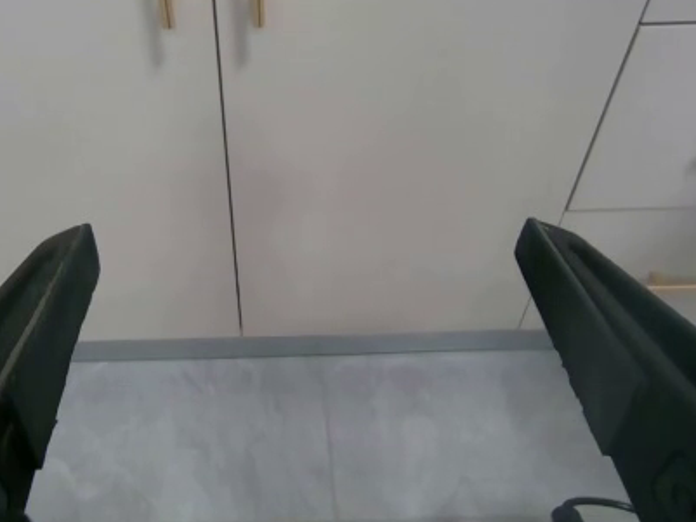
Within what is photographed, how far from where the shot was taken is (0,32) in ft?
1.592

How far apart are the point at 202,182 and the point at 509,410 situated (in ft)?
1.981

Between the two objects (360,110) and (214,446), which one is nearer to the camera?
(360,110)

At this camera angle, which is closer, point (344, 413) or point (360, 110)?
point (360, 110)

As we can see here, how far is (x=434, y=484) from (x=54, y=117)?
2.279ft

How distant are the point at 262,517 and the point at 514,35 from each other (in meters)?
0.667

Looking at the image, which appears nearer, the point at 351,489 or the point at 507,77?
the point at 507,77

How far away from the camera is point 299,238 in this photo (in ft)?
2.373

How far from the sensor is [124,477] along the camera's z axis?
773 millimetres

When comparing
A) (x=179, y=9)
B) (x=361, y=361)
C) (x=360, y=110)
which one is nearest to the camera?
(x=179, y=9)

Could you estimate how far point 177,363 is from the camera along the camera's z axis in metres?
0.917

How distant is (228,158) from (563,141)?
38.4cm

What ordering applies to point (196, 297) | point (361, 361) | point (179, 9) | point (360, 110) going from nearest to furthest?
point (179, 9) → point (360, 110) → point (196, 297) → point (361, 361)

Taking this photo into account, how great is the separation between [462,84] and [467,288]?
323mm

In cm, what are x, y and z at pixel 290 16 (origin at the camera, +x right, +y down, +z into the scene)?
(-5.5, -23.2, 52.9)

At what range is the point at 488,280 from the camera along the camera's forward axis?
82.7 centimetres

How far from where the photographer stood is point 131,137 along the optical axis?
58.4cm

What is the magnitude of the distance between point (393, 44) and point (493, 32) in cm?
9.9

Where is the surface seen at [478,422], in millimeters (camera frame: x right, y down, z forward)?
(199, 252, 901)

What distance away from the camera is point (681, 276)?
0.873m

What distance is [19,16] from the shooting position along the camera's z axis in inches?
18.89

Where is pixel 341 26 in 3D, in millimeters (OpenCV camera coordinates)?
(-8, -226, 545)

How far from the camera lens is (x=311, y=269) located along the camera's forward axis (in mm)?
766
